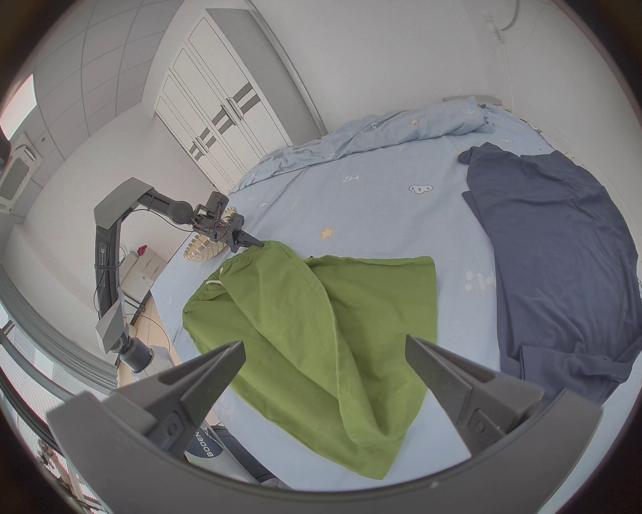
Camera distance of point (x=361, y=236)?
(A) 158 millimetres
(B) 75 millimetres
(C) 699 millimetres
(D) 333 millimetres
D
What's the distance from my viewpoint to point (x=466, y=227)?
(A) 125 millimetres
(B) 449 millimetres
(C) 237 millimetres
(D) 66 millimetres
C
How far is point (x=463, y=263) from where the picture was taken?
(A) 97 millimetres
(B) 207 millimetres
B
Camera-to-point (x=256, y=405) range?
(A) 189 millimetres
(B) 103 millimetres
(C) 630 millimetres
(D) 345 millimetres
A
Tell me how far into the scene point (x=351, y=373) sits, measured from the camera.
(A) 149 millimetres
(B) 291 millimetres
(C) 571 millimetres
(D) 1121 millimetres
A
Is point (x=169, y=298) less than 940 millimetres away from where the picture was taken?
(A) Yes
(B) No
A
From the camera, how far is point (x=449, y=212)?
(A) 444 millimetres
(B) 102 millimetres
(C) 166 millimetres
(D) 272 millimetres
D
